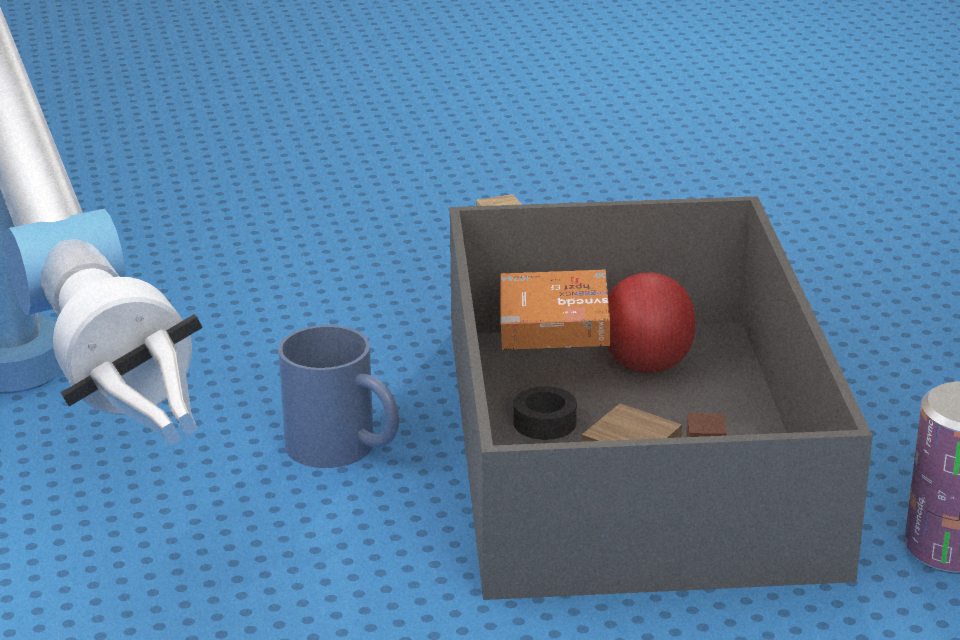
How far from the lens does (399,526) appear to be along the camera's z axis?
1361mm

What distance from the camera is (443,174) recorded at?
191.1 cm

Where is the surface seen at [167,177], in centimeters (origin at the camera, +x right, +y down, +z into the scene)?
(-31.9, -14.5, 190.8)

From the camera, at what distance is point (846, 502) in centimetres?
126.6

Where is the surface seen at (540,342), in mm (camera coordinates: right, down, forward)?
(48, 18, 1484)

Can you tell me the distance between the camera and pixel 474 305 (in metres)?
1.597

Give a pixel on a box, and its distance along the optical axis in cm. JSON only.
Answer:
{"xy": [554, 309], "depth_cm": 148.3}

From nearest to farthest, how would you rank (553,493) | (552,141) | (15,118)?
(553,493) < (15,118) < (552,141)

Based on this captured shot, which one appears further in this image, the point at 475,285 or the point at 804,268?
the point at 804,268

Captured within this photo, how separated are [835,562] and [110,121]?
3.489ft

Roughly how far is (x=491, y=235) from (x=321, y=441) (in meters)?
0.255

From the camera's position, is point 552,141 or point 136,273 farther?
point 552,141

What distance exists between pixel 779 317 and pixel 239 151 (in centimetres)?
71.5

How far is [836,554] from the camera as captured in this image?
1286 millimetres

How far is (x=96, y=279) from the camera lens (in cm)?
124.8

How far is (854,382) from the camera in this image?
5.049 ft

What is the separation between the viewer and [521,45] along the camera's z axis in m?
2.242

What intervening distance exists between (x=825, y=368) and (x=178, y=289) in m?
0.634
